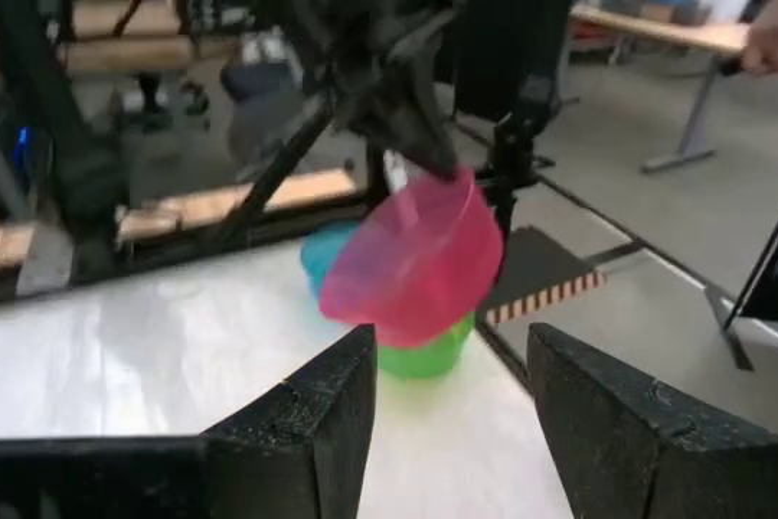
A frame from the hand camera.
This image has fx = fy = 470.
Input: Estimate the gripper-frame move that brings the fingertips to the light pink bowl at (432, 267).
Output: 1 millimetre to the right, 30 millimetres down, 136 millimetres forward.
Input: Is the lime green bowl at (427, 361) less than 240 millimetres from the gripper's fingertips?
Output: No.
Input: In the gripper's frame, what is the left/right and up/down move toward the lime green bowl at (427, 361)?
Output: 5 millimetres to the right, 192 millimetres down.
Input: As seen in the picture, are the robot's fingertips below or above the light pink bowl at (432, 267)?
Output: In the picture, the robot's fingertips are below the light pink bowl at (432, 267).
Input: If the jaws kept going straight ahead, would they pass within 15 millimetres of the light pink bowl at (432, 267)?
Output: No.
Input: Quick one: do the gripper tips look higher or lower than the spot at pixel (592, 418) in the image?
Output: In the image, the gripper tips appear higher than the spot at pixel (592, 418).
